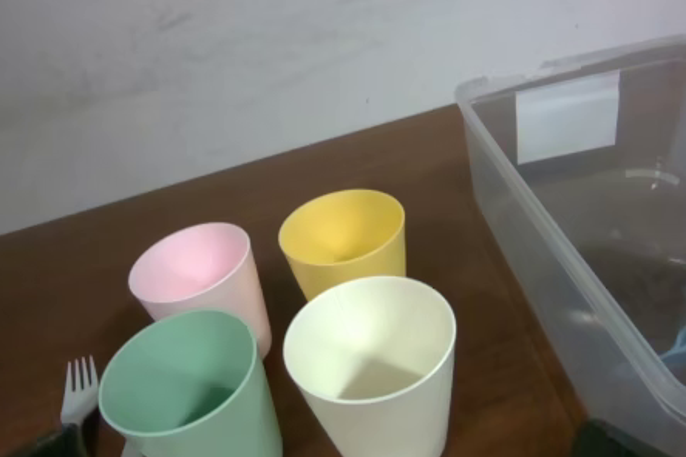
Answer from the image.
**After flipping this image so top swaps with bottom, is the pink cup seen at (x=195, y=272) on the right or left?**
left

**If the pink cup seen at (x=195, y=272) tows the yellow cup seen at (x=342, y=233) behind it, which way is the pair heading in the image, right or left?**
left

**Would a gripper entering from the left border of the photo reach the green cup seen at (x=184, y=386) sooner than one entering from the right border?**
yes

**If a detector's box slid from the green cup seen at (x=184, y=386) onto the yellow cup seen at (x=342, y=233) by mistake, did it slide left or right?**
right

